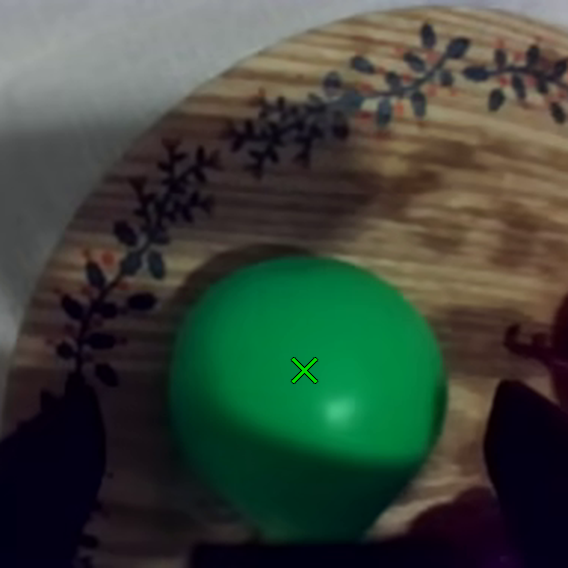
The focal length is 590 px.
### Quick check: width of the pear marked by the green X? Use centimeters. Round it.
6

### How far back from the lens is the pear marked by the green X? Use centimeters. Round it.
12

